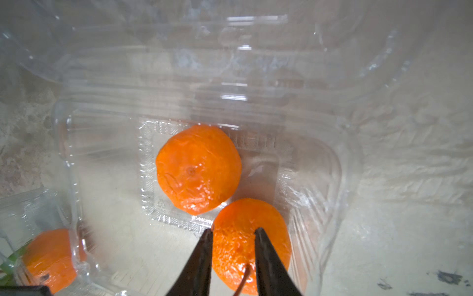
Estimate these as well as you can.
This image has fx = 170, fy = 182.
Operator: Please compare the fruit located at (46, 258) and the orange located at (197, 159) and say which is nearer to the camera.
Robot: the orange
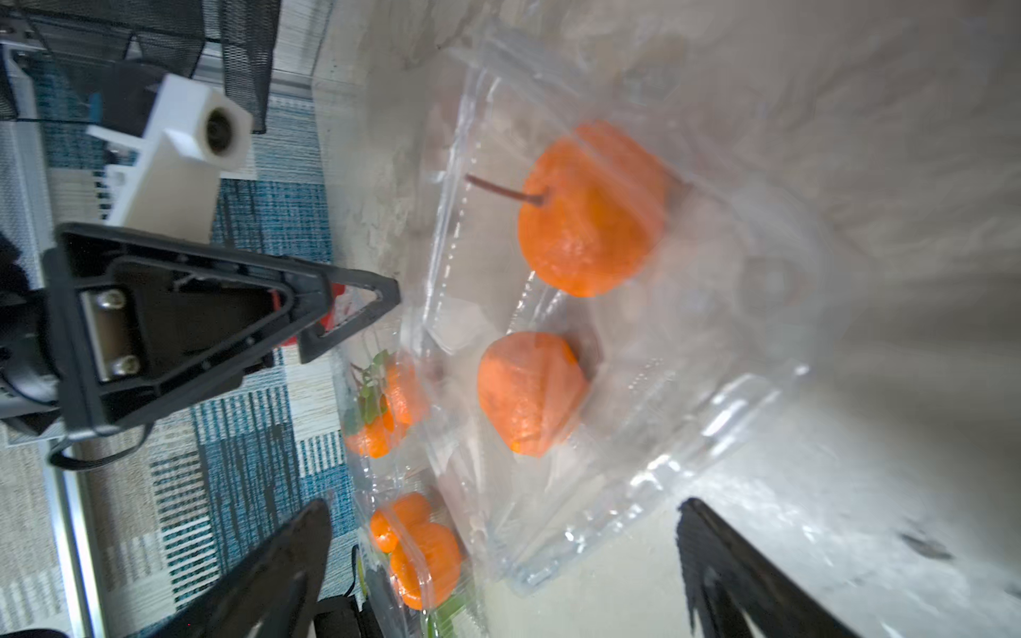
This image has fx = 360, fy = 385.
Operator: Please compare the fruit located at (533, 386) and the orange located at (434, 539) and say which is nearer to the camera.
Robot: the fruit
